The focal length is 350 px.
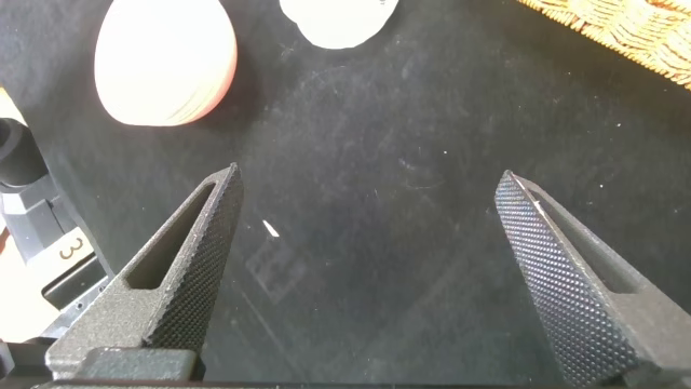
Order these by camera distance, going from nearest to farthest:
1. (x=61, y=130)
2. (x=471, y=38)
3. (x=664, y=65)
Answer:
(x=664, y=65) → (x=471, y=38) → (x=61, y=130)

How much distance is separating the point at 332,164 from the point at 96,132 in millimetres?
342

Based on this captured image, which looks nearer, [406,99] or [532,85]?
[532,85]

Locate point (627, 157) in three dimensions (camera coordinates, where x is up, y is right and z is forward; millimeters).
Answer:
(25, 177, 216)

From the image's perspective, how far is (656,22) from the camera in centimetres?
18.2

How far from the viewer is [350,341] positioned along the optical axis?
0.279 metres

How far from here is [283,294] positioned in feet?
1.015

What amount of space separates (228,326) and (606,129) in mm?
341

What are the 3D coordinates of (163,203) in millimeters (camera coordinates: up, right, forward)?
(-6, -197, 384)

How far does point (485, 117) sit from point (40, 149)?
0.583 metres

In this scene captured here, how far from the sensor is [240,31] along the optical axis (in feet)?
1.189

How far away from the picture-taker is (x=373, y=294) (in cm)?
27.5

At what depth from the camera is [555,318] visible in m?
0.088

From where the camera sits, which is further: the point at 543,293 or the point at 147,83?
the point at 147,83

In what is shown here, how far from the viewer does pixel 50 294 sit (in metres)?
0.465

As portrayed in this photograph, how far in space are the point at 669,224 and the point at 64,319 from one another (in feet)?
2.108

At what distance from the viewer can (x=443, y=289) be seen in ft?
0.831

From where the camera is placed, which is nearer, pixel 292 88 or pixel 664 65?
pixel 664 65

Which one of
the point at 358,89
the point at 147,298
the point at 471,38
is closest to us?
the point at 147,298

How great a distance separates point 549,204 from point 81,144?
541 mm

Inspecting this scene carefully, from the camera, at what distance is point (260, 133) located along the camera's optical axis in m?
0.337

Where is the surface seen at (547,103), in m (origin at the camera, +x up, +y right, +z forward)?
(0.065, 0.140, 0.237)

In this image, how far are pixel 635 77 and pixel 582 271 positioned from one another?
0.212 m
